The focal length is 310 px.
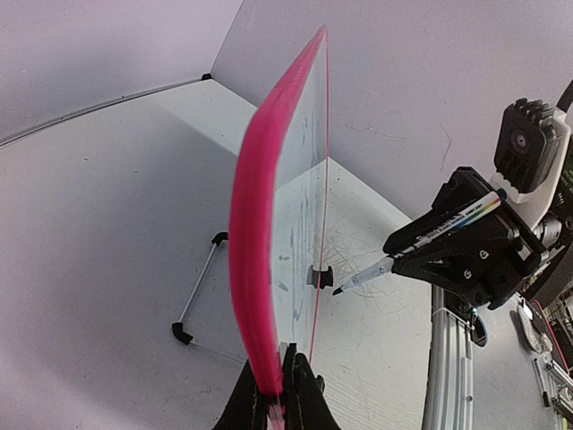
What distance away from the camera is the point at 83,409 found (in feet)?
0.603

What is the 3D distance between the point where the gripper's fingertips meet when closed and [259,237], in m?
0.067

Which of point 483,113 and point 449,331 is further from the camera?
point 483,113

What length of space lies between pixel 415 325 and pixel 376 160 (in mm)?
410

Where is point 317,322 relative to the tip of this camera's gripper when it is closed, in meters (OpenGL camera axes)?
(0.049, -0.094, -0.281)

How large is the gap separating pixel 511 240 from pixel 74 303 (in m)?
0.372

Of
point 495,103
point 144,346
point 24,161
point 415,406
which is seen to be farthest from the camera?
point 495,103

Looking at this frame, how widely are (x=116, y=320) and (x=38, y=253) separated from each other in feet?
0.375

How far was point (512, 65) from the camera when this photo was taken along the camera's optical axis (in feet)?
1.586

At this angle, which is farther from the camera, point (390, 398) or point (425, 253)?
point (390, 398)

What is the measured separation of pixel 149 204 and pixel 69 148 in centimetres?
16.0

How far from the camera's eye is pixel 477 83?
54.0 cm

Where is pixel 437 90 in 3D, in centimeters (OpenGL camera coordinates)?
(35.6, 26.8, -58.7)

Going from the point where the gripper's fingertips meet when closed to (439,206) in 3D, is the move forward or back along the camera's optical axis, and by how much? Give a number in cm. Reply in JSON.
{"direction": "forward", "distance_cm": 9.1}

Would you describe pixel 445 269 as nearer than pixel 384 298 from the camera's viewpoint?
Yes

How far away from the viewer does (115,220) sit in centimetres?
33.4

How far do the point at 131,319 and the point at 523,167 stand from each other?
1.142 feet

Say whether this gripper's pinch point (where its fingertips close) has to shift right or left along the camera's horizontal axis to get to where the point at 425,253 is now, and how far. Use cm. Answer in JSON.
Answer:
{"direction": "right", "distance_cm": 9.0}

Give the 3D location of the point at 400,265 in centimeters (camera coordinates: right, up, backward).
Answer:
(7.4, -3.4, -17.4)

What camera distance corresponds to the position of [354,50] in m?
0.621

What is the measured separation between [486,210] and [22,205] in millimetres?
453

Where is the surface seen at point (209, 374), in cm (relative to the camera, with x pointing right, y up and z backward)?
(-6.8, -16.3, -26.6)

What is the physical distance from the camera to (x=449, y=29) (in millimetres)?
512

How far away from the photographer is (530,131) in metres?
0.129

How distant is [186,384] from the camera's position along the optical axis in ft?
0.815

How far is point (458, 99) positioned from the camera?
1.887ft

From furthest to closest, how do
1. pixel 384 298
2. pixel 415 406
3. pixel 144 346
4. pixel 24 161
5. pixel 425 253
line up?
pixel 384 298 > pixel 415 406 > pixel 24 161 > pixel 144 346 > pixel 425 253
